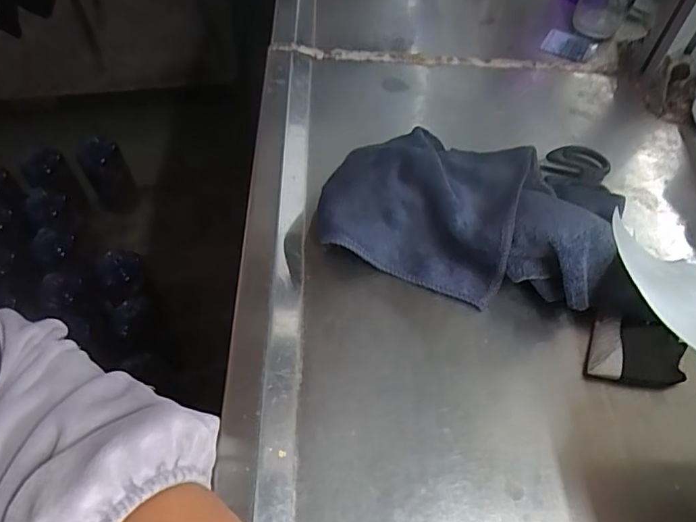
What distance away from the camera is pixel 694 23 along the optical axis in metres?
0.48

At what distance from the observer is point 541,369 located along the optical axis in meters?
0.33

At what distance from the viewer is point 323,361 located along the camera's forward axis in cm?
32.3

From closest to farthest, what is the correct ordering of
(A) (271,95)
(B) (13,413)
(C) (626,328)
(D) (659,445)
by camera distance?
1. (B) (13,413)
2. (D) (659,445)
3. (C) (626,328)
4. (A) (271,95)

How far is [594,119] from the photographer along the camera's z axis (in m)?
0.52

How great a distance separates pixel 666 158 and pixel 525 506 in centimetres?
35.8

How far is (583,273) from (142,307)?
71.7cm

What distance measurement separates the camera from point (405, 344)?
1.095ft

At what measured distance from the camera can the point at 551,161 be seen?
44.6 cm

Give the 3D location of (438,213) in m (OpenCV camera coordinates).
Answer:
(0.064, -0.033, 0.360)

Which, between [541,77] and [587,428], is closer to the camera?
[587,428]

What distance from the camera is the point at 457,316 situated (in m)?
0.35

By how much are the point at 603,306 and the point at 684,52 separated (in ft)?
1.03

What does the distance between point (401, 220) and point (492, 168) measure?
0.08 metres

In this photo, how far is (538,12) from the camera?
0.65m

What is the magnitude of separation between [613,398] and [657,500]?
0.198ft

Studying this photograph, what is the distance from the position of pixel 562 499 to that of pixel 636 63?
0.46 m

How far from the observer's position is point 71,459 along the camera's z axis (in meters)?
0.21

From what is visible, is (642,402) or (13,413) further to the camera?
(642,402)

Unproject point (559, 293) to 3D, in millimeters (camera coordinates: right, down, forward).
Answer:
(144, 22, 345)

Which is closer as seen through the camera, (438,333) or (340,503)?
(340,503)

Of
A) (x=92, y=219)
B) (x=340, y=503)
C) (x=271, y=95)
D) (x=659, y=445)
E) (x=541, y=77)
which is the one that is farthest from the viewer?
(x=92, y=219)

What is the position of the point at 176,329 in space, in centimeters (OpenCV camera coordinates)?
(-28.1, 11.2, 83.8)
